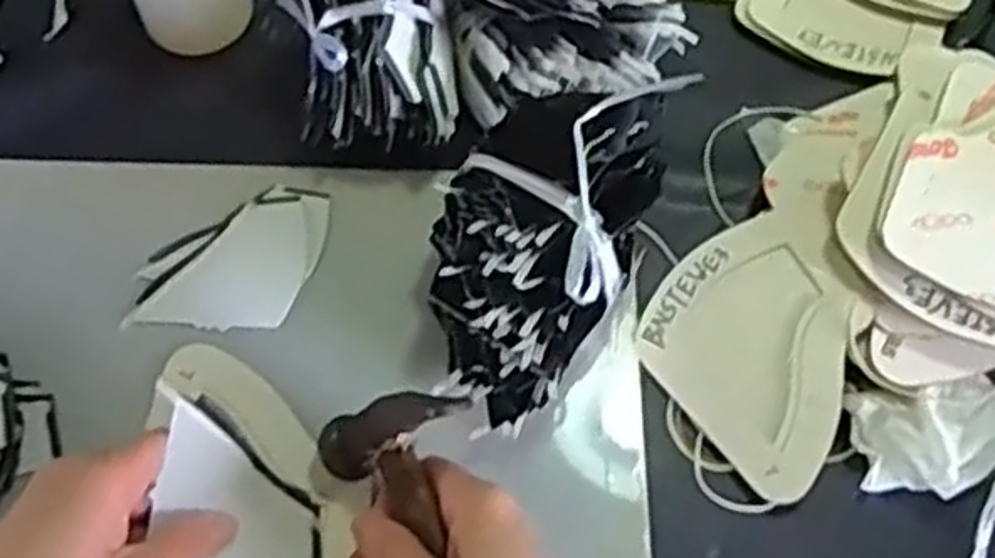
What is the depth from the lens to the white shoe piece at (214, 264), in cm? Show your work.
Edges: (121, 328), (328, 194)
Real size parallel to the image plane ≈ 12.7 cm
Apparent size = √((328 - 121)² + (328 - 194)²) = 247 px
Focal length ≈ 1040 px
Depth = focal length × real size / apparent size = 1040 × 12.7 / 247 = 53.5 cm
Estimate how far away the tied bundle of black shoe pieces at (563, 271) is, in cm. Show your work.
Edges: (630, 87), (503, 430)
Real size parallel to the image plane ≈ 17.7 cm
Apparent size = √((630 - 503)² + (430 - 87)²) = 366 px
Depth = focal length × real size / apparent size = 1040 × 17.7 / 366 = 50.3 cm
